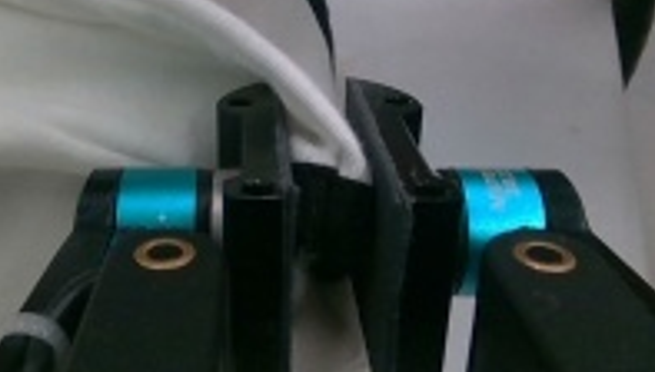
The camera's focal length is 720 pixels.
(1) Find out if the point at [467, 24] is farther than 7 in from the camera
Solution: yes
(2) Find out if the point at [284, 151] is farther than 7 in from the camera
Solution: no
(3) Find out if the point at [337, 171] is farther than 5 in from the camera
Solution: no
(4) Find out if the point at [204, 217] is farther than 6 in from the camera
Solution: no
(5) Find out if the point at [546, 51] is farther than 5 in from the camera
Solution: yes
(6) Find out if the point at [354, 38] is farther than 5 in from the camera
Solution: yes
